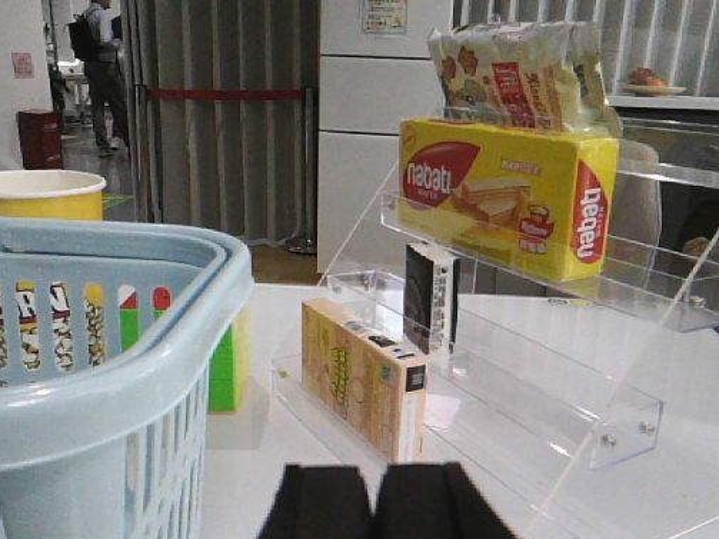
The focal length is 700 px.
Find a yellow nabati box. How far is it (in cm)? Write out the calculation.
Pixel: (522, 196)
Edges: (497, 261), (510, 127)
Span in pixels = sqrt((510 - 497)**2 + (261 - 127)**2) = 135 px
True span ~ 9.3 cm
Depth = focal length * true span / span in pixels = 700 * 9.3 / 135 = 48.2 cm
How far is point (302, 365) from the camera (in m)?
0.612
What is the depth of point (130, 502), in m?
0.272
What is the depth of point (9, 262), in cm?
39.2
